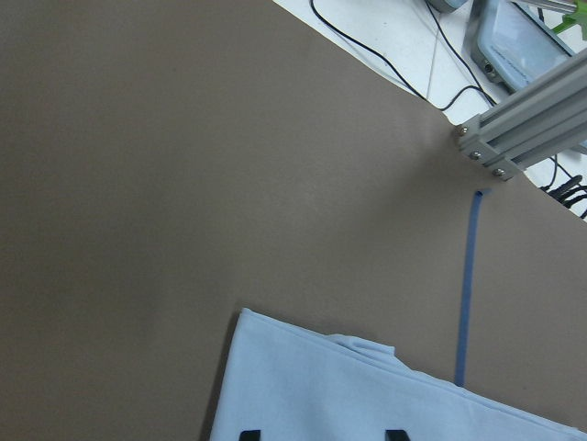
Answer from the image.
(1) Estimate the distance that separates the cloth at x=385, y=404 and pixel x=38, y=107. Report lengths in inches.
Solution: ~11 inches.
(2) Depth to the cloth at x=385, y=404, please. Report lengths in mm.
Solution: ~277 millimetres.
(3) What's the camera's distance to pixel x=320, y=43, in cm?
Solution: ~36 centimetres.
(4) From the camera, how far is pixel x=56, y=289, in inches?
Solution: ~8 inches.
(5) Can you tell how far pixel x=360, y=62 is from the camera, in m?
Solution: ~0.38 metres.
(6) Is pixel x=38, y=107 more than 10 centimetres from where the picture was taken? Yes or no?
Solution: Yes.
